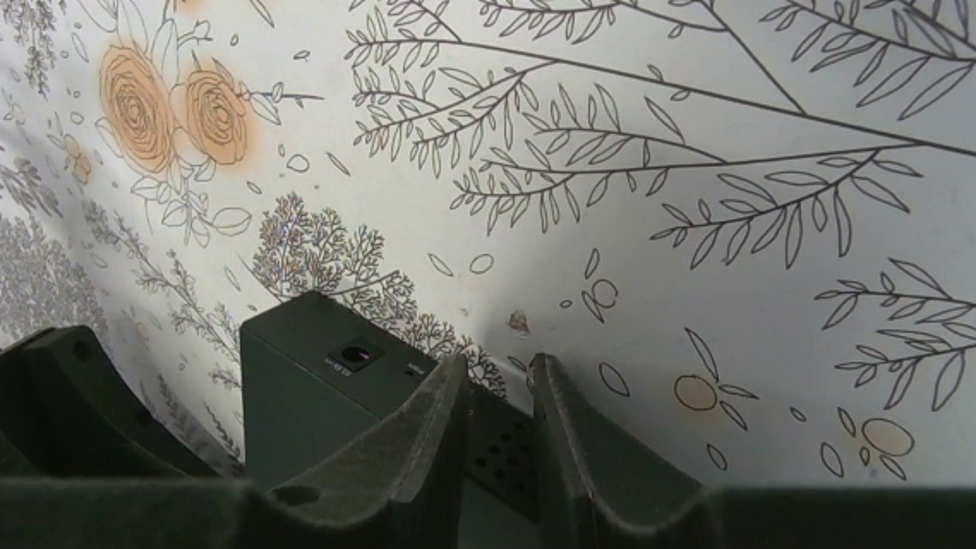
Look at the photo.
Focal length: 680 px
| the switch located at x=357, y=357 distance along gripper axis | 1 centimeter |
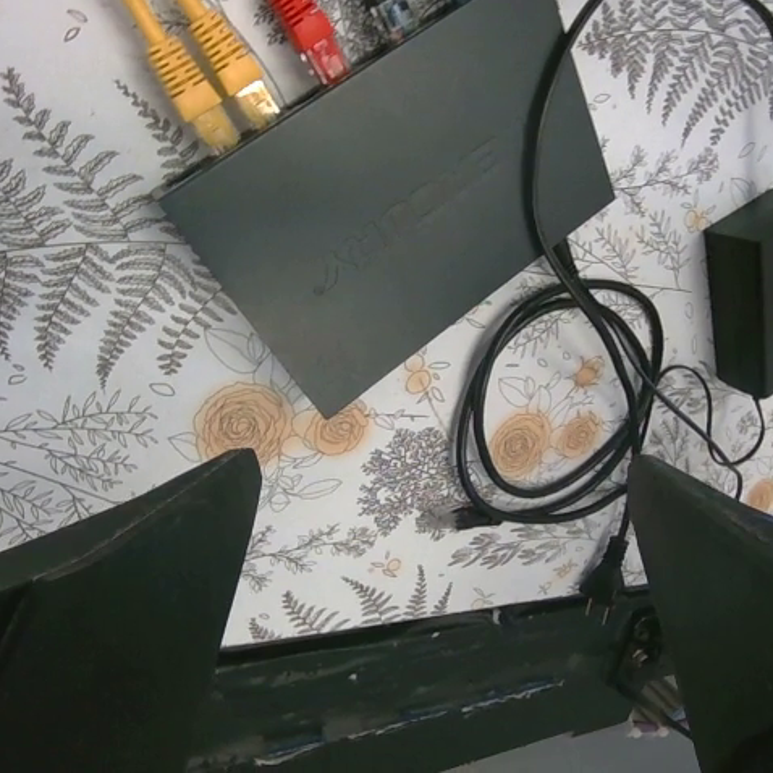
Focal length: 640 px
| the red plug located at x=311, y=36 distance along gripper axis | 14 centimeters |
